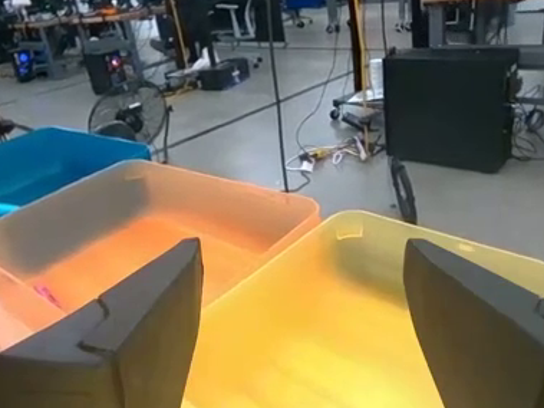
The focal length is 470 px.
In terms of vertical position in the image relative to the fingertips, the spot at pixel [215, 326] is further down.
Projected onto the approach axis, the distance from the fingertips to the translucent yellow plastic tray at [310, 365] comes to 14.1cm.
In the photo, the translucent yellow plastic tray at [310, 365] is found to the right of the gripper.
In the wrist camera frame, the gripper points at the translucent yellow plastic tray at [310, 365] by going down.
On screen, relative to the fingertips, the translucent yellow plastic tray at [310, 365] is lower.
